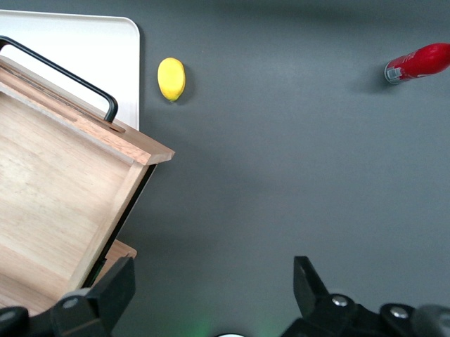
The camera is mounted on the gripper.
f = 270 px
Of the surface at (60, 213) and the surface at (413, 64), the surface at (413, 64) is lower.
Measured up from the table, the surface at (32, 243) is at 21.1 cm.
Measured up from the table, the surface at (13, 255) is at 21.2 cm.
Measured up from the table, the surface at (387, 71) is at 1.6 cm.
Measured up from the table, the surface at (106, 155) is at 20.7 cm.
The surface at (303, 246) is 0.0 cm above the table.
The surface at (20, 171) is 21.0 cm above the table.
